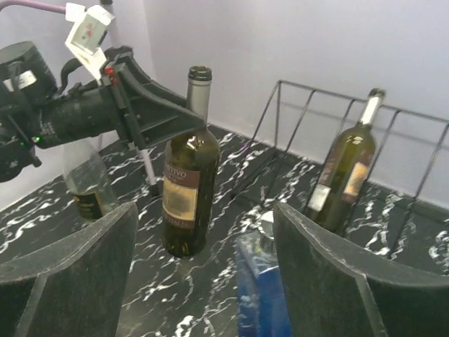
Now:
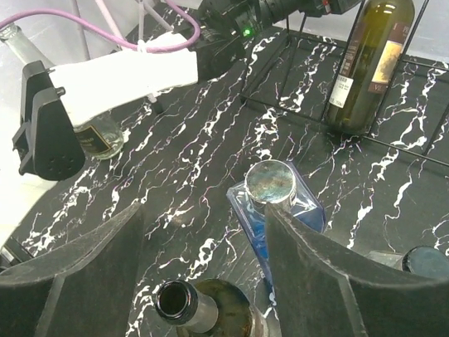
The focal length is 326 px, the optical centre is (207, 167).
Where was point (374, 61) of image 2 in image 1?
[346, 176]
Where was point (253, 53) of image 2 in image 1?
[246, 160]
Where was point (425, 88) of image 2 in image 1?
[384, 209]
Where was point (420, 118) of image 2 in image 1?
[382, 232]
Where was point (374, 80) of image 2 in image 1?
[345, 191]
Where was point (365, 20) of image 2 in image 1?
[339, 145]
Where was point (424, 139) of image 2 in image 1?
[386, 249]
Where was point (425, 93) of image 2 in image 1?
[385, 213]
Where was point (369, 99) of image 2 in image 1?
[341, 207]
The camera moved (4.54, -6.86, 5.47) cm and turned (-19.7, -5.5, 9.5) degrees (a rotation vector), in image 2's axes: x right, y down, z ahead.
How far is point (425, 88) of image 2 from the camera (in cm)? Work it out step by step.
Same point in image 1: (384, 209)
Lens distortion: small
With the camera's turn undone = (384, 209) rotated by (19.7, 5.5, -9.5) degrees = (429, 59)
Shift in y = 59 − 88 = -29 px
Pixels from centre = 59 − 167 = -108 px
Depth = (focal length × move down − pixels from centre × move ahead) / shift = (326 × (-6.86) − (-108) × 5.47) / (-29) = (-2236.36 − (-590.76)) / (-29) = -1645.6 / (-29) = 56.7 cm
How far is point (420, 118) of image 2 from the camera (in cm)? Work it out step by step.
Same point in image 1: (382, 232)
Lens distortion: small
With the camera's turn undone = (382, 232) rotated by (19.7, 5.5, -9.5) degrees = (425, 85)
Shift in y = 85 − 118 = -33 px
Pixels from centre = 85 − 167 = -82 px
Depth = (focal length × move down − pixels from centre × move ahead) / shift = (326 × (-6.86) − (-82) × 5.47) / (-33) = (-2236.36 − (-448.54)) / (-33) = -1787.82 / (-33) = 54.2 cm
